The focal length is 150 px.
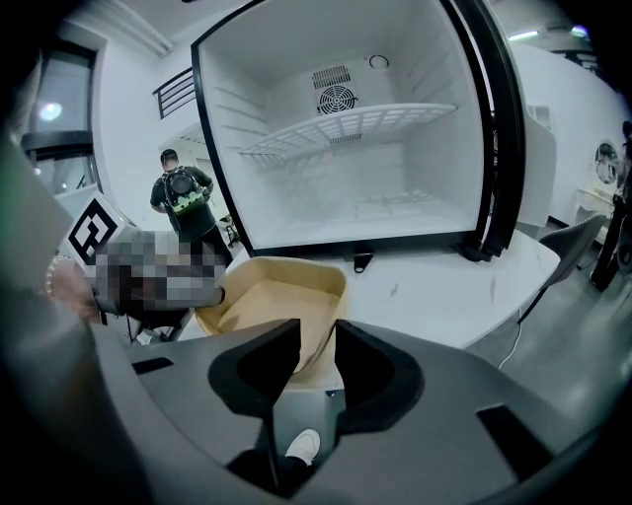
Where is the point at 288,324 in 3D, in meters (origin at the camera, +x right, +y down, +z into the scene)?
(-0.020, 0.054, 0.097)

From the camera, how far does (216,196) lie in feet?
11.633

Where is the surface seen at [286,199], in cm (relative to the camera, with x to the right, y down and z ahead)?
(-8.2, -12.8, 38.2)

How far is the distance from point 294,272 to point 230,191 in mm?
175

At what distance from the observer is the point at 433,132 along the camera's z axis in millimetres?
193

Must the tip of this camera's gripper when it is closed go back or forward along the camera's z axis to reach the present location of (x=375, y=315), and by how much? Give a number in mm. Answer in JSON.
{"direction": "forward", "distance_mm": 53}

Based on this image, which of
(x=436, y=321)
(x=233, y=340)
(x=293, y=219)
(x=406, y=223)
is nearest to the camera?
(x=233, y=340)

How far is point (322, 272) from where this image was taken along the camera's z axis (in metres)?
0.159

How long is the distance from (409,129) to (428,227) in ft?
0.842

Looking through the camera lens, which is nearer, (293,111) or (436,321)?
(436,321)

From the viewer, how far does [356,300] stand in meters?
0.182

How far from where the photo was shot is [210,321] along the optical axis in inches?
5.76

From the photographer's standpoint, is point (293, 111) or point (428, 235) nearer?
point (428, 235)

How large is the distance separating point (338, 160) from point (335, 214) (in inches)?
6.11

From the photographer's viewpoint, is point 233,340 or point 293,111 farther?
point 293,111

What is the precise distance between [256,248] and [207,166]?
4620 millimetres

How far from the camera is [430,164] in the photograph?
0.793 ft

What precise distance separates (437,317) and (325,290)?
13.4cm

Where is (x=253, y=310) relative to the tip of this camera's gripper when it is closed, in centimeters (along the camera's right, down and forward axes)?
(-7.4, 2.6, 6.4)

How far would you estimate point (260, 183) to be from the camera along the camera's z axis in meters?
0.279

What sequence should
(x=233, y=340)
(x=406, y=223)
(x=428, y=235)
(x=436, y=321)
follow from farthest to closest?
(x=406, y=223) > (x=428, y=235) > (x=436, y=321) > (x=233, y=340)

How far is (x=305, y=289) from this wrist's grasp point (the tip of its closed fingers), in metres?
0.075

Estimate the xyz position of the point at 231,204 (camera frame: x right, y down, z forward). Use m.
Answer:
(-0.149, -0.074, 0.231)

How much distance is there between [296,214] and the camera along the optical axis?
36.7cm

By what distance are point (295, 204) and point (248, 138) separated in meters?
0.208

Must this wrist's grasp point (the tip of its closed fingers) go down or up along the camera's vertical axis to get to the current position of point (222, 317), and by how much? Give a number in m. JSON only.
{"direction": "down", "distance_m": 0.035}

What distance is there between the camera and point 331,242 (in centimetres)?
22.6
